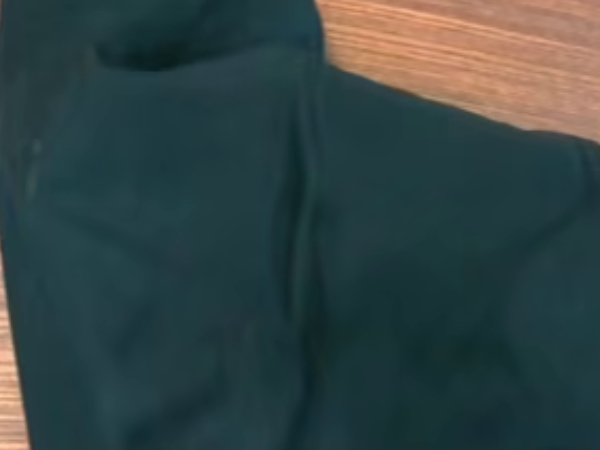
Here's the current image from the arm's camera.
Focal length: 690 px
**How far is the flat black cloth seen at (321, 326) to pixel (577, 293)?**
It's about 4.2 in.

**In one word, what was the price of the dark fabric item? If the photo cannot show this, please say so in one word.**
Unknown

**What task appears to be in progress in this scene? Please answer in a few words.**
Possibly folding or arranging fabric

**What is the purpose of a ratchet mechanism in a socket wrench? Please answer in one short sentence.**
It allows the handle to swing back freely while turning the fastener in only one direction.

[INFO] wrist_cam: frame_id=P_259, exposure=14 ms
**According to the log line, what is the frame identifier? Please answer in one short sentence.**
The frame identifier is P_259.

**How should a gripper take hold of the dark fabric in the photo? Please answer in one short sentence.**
It should pinch the fabric gently at an edge and lift it slowly to avoid snagging or stretching it.

